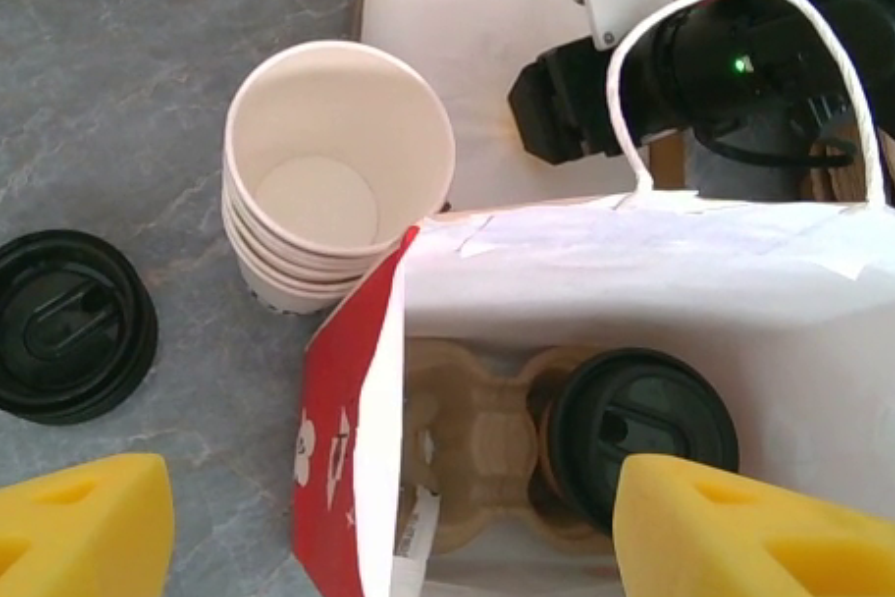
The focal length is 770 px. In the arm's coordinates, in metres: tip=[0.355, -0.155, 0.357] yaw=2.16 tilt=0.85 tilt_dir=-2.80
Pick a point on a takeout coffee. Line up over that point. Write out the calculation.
Takeout coffee: at (642, 434)
Going straight down, the gripper lands at: (232, 501)
Offset right in the picture: about 0.174 m
Offset up in the picture: about 0.026 m
Picture right, in the arm's axes = (cos(yaw), sin(yaw)) = (cos(2.16), sin(2.16)) = (-0.556, 0.831)
Picture up, in the arm's axes = (-sin(yaw), cos(yaw)) = (-0.831, -0.556)
Move = offset right * picture right + offset up * picture up = 0.174 * (-0.556, 0.831) + 0.026 * (-0.831, -0.556) = (-0.118, 0.130) m
Target = tip + move = (0.355, -0.155) + (-0.118, 0.130) = (0.237, -0.025) m
Distance to move = sqrt((-0.118)^2 + 0.130^2) = 0.176 m
Already lined up (within 0.02 m)? 0.176 >= 0.02, so no
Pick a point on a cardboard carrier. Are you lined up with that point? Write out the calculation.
Cardboard carrier: at (475, 433)
Going straight down, the gripper lands at: (232, 501)
Offset right in the picture: about 0.120 m
Offset up in the picture: about 0.033 m
Picture right, in the arm's axes = (cos(yaw), sin(yaw)) = (cos(2.16), sin(2.16)) = (-0.556, 0.831)
Picture up, in the arm's axes = (-sin(yaw), cos(yaw)) = (-0.831, -0.556)
Move = offset right * picture right + offset up * picture up = 0.120 * (-0.556, 0.831) + 0.033 * (-0.831, -0.556) = (-0.094, 0.081) m
Target = tip + move = (0.355, -0.155) + (-0.094, 0.081) = (0.261, -0.074) m
Distance to move = sqrt((-0.094)^2 + 0.081^2) = 0.124 m
Lined up (within 0.02 m)? 0.124 >= 0.02, so no
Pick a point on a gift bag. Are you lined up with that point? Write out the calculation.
Gift bag: at (786, 301)
Going straight down, the gripper lands at: (232, 501)
Offset right in the picture: about 0.206 m
Offset up in the picture: about 0.073 m
Picture right, in the arm's axes = (cos(yaw), sin(yaw)) = (cos(2.16), sin(2.16)) = (-0.556, 0.831)
Picture up, in the arm's axes = (-sin(yaw), cos(yaw)) = (-0.831, -0.556)
Move = offset right * picture right + offset up * picture up = 0.206 * (-0.556, 0.831) + 0.073 * (-0.831, -0.556) = (-0.175, 0.131) m
Target = tip + move = (0.355, -0.155) + (-0.175, 0.131) = (0.180, -0.024) m
Distance to move = sqrt((-0.175)^2 + 0.131^2) = 0.219 m
Lined up (within 0.02 m)? 0.219 >= 0.02, so no
